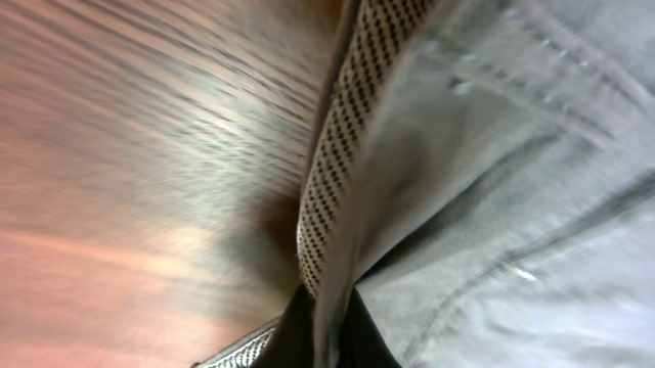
For this image, determine the depth of the point at column 130, row 161. Answer: 4.3 inches
I want to know how far the point at column 277, row 102 is from the camera. Answer: 3.7 inches
What is the distance between the point at column 621, row 127 and the point at column 277, row 102, measured point to point? Answer: 4.2 inches
Depth to the point at column 528, row 333, please. Answer: 7.8 inches
How much more remote from the camera is the point at column 626, row 187 than the point at column 37, row 39? Answer: 1.5 inches
